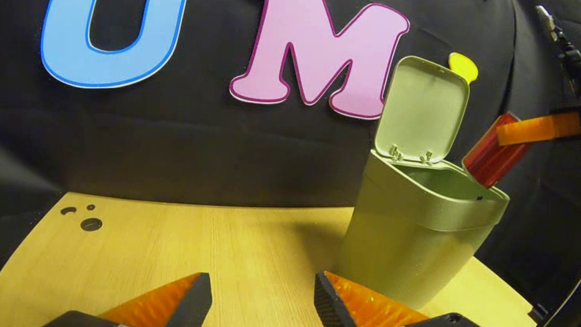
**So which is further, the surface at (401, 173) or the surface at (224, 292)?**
the surface at (224, 292)

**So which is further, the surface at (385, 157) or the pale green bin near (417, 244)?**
the surface at (385, 157)

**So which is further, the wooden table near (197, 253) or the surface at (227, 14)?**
the wooden table near (197, 253)

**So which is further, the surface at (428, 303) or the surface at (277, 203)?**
the surface at (277, 203)

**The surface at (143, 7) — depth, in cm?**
28.8 cm

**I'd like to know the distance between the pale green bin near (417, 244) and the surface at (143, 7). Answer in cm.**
56.4 cm

